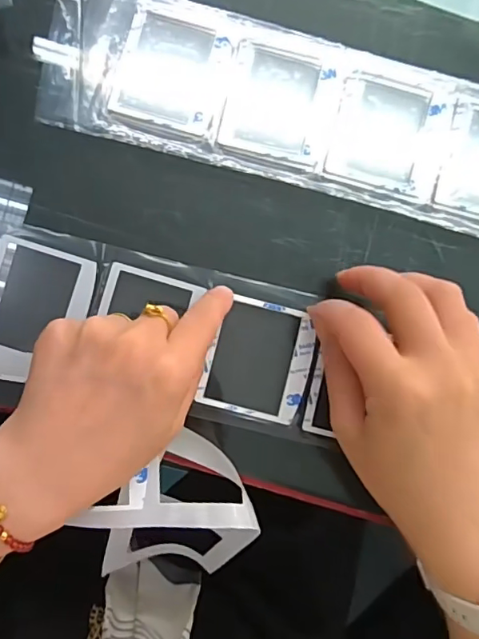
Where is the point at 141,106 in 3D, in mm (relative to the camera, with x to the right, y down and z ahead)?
(-61, -125, 298)

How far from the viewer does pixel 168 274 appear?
1.003 ft

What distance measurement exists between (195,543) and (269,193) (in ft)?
0.804

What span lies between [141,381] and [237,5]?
236 mm

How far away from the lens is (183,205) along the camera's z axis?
30.8 cm

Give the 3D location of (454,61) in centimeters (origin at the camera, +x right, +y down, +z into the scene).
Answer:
(12.4, -15.7, 34.2)

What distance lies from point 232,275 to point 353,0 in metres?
0.180

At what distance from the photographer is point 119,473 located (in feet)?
0.778

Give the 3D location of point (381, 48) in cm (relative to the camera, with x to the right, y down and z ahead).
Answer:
(7.9, -16.4, 33.2)

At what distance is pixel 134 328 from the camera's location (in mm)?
239

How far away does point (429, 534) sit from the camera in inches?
10.82

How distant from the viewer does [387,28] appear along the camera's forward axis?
0.332 m

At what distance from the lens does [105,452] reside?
227 mm

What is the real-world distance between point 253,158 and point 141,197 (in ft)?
0.228

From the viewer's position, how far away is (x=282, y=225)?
31.9 centimetres

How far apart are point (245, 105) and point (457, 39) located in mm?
137

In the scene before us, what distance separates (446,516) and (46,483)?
0.613ft

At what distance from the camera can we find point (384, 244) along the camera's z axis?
32.8cm
